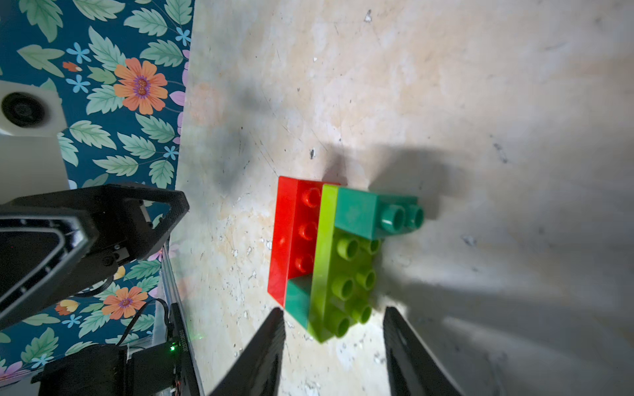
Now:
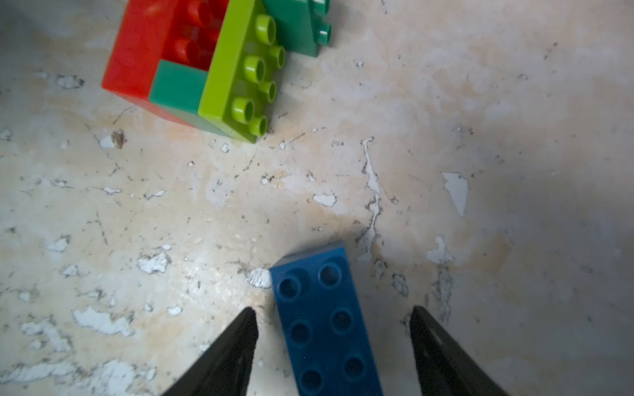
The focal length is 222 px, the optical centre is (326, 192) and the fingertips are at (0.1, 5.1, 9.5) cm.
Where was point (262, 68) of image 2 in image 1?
[350, 284]
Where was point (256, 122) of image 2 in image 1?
[357, 316]
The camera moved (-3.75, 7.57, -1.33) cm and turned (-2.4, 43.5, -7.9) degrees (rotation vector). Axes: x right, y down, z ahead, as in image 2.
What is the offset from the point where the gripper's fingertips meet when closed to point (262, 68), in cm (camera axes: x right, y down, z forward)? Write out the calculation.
Same point in image 1: (350, 284)
Lens distortion: small
Corrected for the turn = (350, 284) rotated by (2.4, -43.5, 7.9) degrees = (141, 285)
Disparity in y = 285 - 68 = 217 px
Pixels from centre = 285 - 192 = 93 px
Depth = (focal length · move down - pixels from centre · move ahead) / disparity = (222 · 7.57 - 93 · (-1.33)) / 217 = (1680.54 - (-123.69)) / 217 = 1804.23 / 217 = 8.3 cm
Right of the camera ≈ -2.4 cm
Down from the camera ≈ -4.3 cm
Offset = (right, down, depth) - fingertips = (-2.4, -4.3, 8.3) - (0.1, 5.1, 9.5) = (-2.5, -9.4, -1.2) cm
Between the fingers? no
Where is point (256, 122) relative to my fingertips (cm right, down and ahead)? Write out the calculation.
Same point in image 1: (357, 316)
Lens distortion: small
Corrected for the turn = (357, 316) rotated by (2.4, -43.5, 7.9) degrees = (146, 323)
Disparity in y = 323 - 122 = 201 px
Pixels from centre = 323 - 192 = 131 px
Depth = (focal length · move down - pixels from centre · move ahead) / disparity = (222 · 7.57 - 131 · (-1.33)) / 201 = (1680.54 - (-174.23)) / 201 = 1854.77 / 201 = 9.2 cm
Right of the camera ≈ -2.9 cm
Down from the camera ≈ -2.7 cm
Offset = (right, down, depth) - fingertips = (-2.9, -2.7, 9.2) - (0.1, 5.1, 9.5) = (-3.0, -7.8, -0.3) cm
Between the fingers? no
